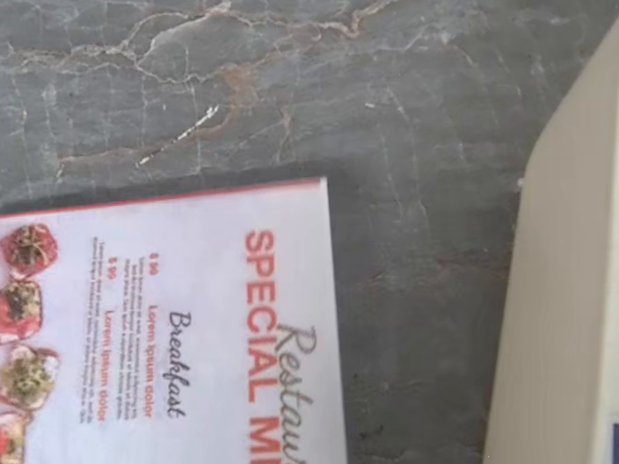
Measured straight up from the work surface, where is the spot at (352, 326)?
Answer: It's 0.0 cm up.
